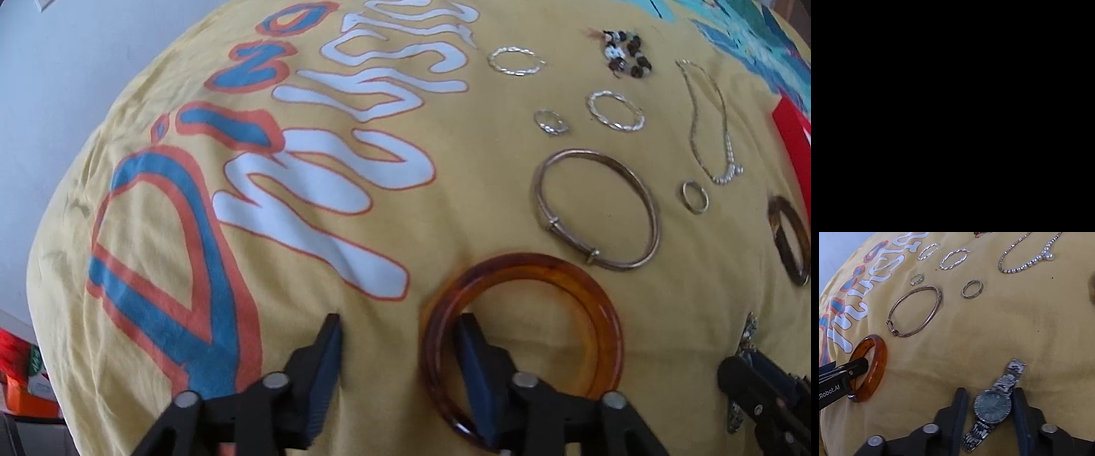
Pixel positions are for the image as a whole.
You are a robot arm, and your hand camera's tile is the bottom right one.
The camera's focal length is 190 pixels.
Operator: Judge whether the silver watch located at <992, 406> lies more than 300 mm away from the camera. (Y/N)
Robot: N
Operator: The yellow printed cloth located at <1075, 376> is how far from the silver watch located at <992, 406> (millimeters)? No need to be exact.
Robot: 53 mm
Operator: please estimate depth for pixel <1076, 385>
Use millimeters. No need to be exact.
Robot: 88 mm
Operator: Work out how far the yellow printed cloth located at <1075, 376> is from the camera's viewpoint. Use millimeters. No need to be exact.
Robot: 91 mm
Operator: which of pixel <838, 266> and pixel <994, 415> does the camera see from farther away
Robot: pixel <838, 266>
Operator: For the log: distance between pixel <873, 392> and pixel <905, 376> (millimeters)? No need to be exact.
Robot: 42 mm
